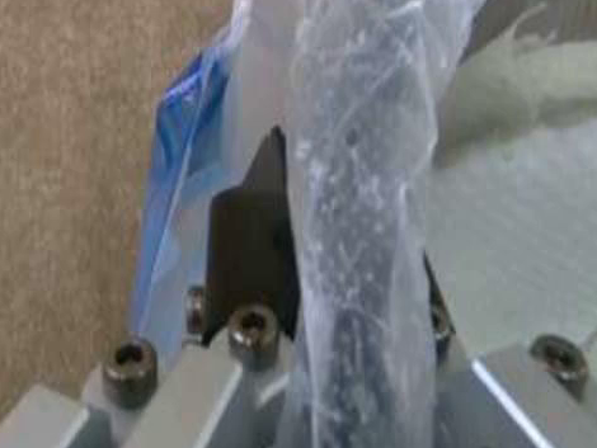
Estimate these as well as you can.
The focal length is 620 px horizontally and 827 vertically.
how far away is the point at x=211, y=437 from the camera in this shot Approx. 8.1 centimeters
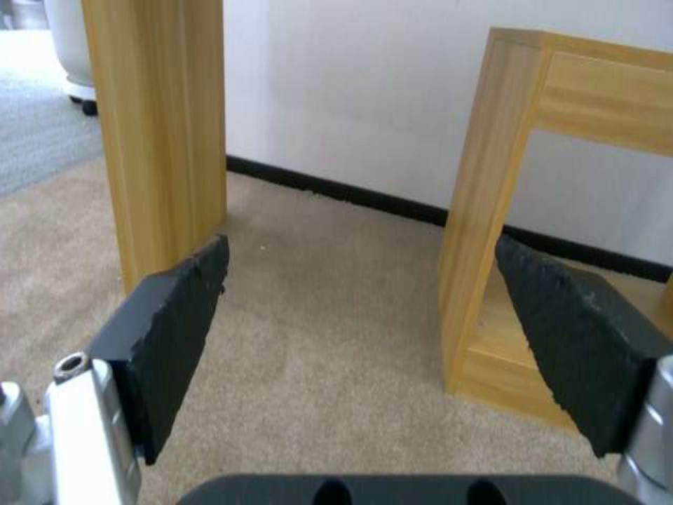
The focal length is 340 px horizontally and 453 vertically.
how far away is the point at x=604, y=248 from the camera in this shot Approx. 110.1 centimeters
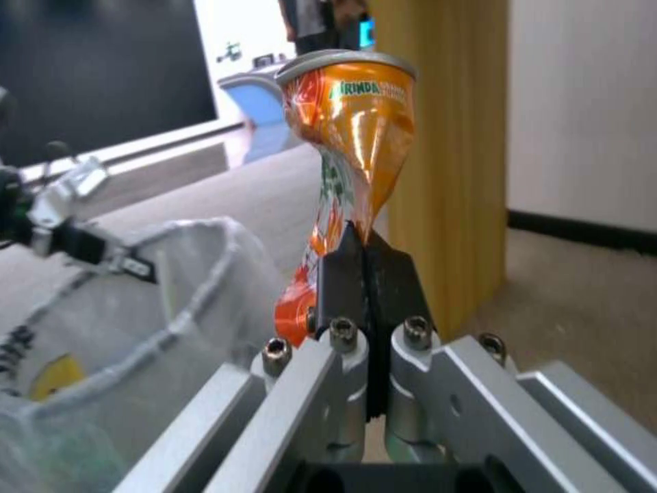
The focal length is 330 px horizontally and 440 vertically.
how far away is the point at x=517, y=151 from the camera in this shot Approx. 103.5 centimeters
